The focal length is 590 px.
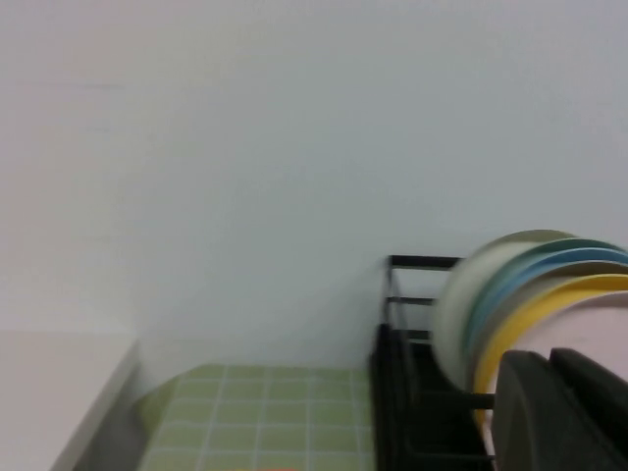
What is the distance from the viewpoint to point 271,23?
1.779 feet

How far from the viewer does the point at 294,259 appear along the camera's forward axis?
2.048ft

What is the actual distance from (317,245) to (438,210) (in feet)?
0.420

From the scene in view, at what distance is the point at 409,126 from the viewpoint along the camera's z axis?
0.572 metres

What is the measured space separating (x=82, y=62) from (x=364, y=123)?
272mm

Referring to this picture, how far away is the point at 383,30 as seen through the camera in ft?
1.776

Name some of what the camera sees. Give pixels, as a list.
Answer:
- pink plate [584,329]

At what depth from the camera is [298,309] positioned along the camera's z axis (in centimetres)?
64.5

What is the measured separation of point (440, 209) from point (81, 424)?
399 mm

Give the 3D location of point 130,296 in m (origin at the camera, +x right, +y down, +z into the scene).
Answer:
(-0.196, 0.058, 0.648)

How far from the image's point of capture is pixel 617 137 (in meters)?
0.570

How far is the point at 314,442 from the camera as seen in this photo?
552 mm

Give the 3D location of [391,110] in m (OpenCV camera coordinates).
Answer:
(0.077, -0.128, 0.567)

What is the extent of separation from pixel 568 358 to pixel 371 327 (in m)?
0.546

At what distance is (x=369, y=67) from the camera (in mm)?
553
